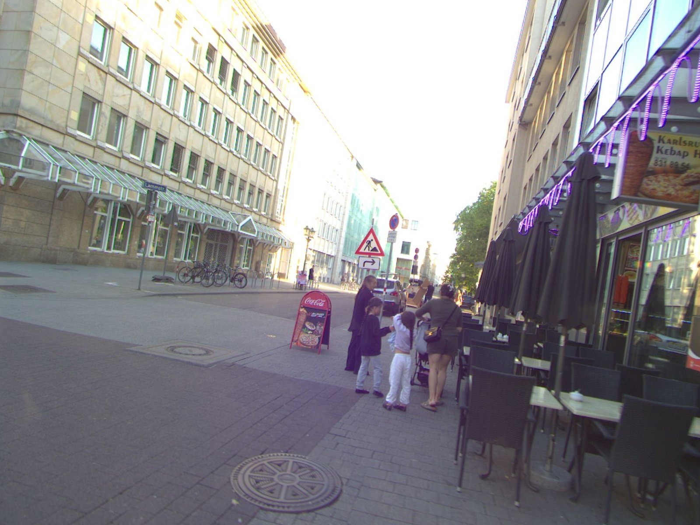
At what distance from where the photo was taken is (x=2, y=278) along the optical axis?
11866 millimetres

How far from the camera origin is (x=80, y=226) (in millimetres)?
18045

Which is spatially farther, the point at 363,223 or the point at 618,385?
the point at 363,223

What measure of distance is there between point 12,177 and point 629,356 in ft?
61.3

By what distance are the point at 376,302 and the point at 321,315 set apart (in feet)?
9.00

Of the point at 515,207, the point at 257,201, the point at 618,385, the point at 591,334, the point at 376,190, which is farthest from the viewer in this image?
the point at 376,190

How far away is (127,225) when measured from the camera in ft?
68.9

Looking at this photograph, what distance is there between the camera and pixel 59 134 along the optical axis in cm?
1663

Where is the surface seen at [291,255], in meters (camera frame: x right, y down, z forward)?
(-5.74, -0.67, 42.19)

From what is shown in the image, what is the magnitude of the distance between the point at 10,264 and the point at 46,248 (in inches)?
76.1

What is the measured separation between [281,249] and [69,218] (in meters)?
25.1

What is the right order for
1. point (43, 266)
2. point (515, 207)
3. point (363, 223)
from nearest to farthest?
point (43, 266) < point (515, 207) < point (363, 223)

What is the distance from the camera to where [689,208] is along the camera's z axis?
14.3 feet

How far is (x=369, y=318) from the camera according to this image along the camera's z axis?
5590 mm

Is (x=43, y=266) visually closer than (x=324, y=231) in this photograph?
Yes

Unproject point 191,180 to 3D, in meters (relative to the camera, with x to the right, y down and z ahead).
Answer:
(-9.19, -4.57, 25.25)

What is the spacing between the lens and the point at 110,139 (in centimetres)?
2188

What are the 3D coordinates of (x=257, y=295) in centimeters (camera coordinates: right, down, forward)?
(-418, 144, 1952)

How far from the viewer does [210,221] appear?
24431 mm

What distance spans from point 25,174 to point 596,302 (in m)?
17.7

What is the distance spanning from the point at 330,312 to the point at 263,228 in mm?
25647

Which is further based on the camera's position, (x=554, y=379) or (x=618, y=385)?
(x=554, y=379)

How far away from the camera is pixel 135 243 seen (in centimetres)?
2116
